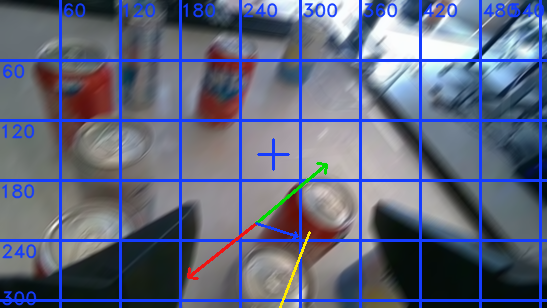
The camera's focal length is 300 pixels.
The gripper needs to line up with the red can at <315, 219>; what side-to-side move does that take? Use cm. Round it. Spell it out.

three centimetres right

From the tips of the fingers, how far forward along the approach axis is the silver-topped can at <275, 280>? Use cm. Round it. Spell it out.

seven centimetres

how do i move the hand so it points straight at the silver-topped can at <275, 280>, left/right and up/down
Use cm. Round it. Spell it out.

zero centimetres left, nine centimetres down

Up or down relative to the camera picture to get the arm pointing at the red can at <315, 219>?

down

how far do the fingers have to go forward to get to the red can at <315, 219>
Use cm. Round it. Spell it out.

twelve centimetres

